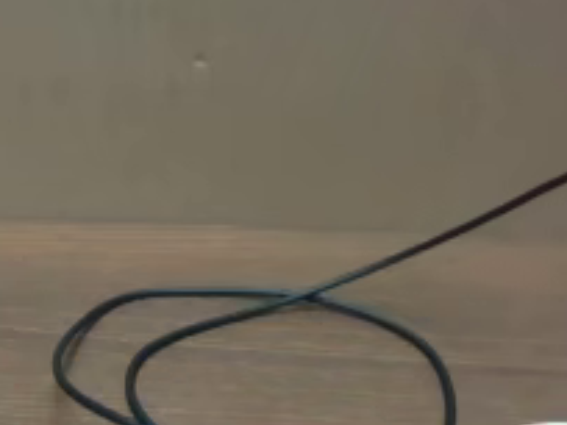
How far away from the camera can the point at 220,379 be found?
459 millimetres

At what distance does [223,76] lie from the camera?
1.965 ft

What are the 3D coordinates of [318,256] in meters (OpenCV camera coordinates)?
(0.019, 0.029, 0.603)

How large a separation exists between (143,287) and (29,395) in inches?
5.05

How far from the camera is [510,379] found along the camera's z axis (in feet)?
1.612

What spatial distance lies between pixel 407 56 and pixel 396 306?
0.164 metres

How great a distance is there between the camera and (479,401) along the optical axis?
46.9cm

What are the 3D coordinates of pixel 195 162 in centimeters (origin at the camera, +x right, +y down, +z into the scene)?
(-6.0, -3.4, 61.7)

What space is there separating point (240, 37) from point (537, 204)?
0.747 ft

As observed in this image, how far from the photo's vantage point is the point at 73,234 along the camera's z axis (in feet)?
1.973

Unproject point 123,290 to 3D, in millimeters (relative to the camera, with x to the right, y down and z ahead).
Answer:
(-95, 46, 536)

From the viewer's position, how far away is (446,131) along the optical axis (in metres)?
0.630

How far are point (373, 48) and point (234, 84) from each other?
88 mm

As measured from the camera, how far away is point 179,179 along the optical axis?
62.0 cm

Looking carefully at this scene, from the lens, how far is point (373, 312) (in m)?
0.542

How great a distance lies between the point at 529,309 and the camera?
56.2 cm

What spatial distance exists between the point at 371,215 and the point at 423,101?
0.082 meters
